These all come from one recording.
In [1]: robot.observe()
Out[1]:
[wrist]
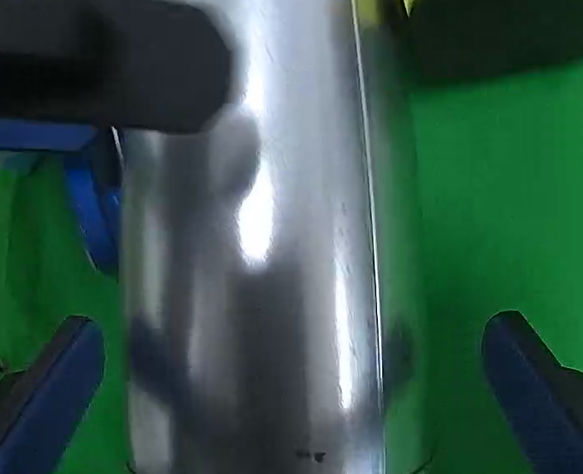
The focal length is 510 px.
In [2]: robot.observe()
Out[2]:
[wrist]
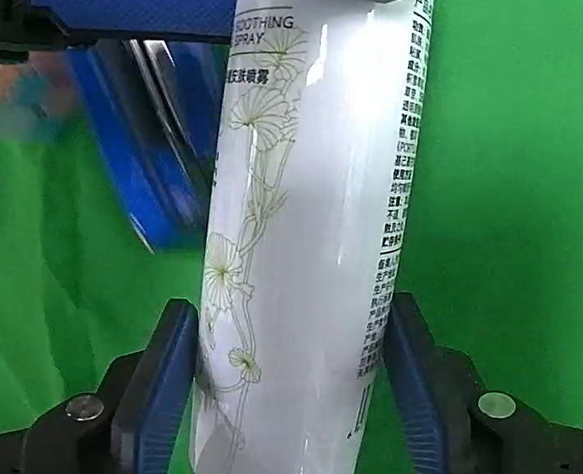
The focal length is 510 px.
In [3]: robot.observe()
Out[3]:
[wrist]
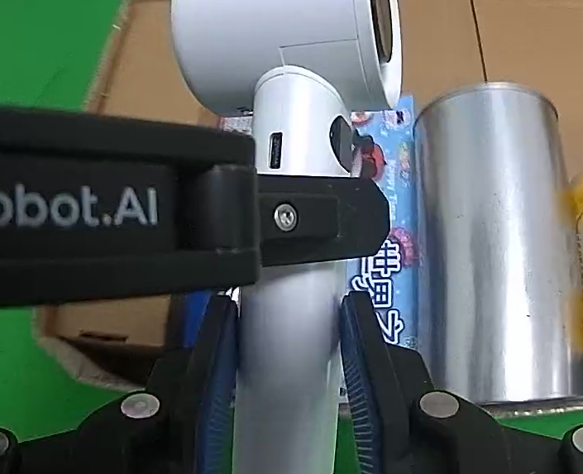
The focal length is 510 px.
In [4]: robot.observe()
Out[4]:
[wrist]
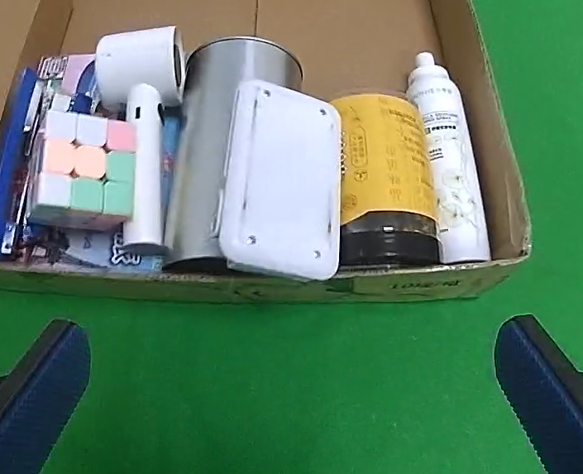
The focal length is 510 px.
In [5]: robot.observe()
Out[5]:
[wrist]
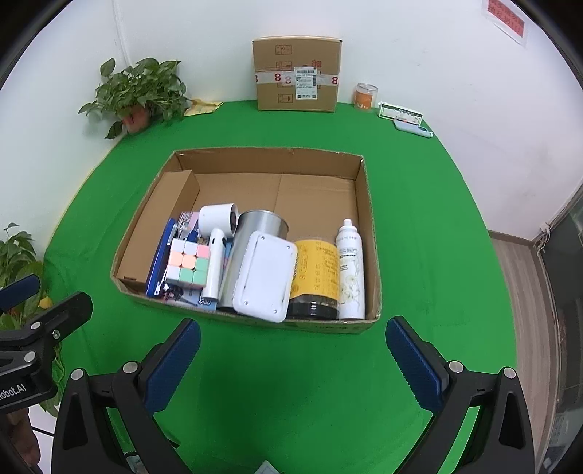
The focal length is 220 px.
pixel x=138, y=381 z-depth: 5.2 centimeters
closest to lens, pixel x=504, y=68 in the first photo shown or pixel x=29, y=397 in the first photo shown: Pixel x=29, y=397 in the first photo shown
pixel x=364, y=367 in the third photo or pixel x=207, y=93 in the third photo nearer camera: Pixel x=364, y=367 in the third photo
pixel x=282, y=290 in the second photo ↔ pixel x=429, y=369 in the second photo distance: 3.0 centimeters
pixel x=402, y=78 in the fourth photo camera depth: 33.5 centimeters
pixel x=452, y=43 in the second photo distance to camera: 12.9 centimeters
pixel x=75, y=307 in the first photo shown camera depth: 18.6 centimeters
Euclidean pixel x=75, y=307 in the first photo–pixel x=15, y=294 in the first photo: 3.8 centimeters
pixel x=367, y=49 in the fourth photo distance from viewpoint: 34.4 centimeters
